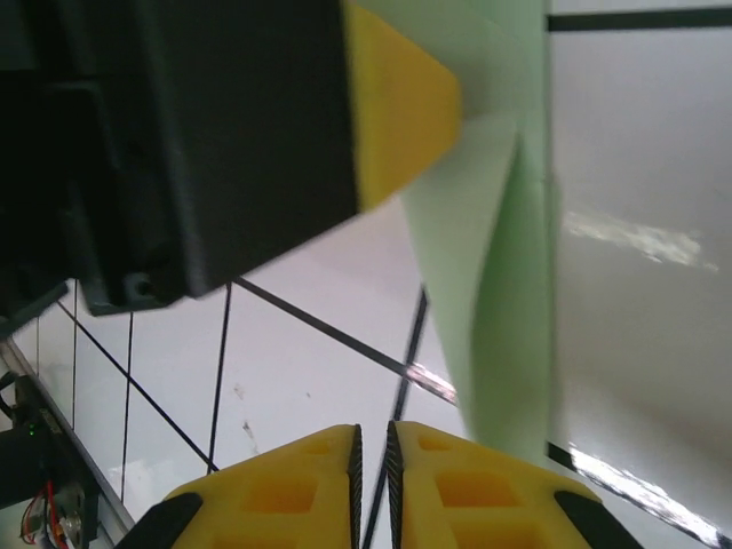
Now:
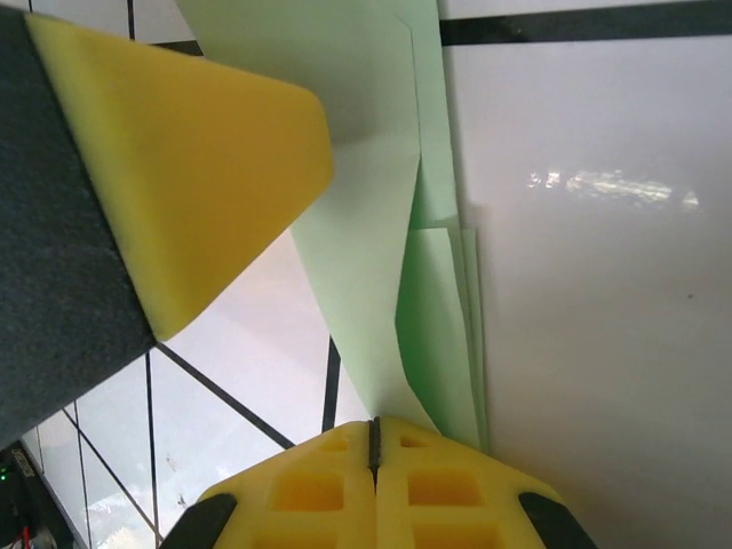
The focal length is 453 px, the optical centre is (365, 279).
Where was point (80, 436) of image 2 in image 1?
[130, 383]
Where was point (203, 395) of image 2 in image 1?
[287, 323]
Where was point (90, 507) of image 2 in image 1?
[129, 452]
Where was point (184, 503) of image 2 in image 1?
[248, 429]
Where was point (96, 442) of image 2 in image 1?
[148, 386]
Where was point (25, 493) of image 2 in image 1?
[52, 445]
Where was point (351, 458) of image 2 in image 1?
on the gripper
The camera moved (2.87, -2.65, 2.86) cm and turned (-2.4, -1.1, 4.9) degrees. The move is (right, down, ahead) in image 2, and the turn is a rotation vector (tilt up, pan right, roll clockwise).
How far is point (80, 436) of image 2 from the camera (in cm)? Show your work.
In image 1: (130, 383)
Lens distortion: small
With the camera's turn undone = (130, 383) rotated by (2.4, 1.1, -4.9) degrees = (152, 381)
Disparity in x = 152 − 80 = 72 px
Pixels from centre = 152 − 365 = -213 px
Depth = (focal length × move right − pixels from centre × move ahead) ÷ disparity = (453 × 2.87 − (-213) × 2.86) ÷ 72 = (1300.11 − (-609.18)) ÷ 72 = 1909.29 ÷ 72 = 26.5 cm
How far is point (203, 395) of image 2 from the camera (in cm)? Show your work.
In image 1: (287, 323)
Lens distortion: small
With the camera's turn undone = (287, 323) rotated by (2.4, 1.1, -4.9) degrees = (299, 310)
Disparity in x = 299 − 203 = 96 px
Pixels from centre = 299 − 365 = -66 px
Depth = (focal length × move right − pixels from centre × move ahead) ÷ disparity = (453 × 2.87 − (-66) × 2.86) ÷ 96 = (1300.11 − (-188.76)) ÷ 96 = 1488.87 ÷ 96 = 15.5 cm
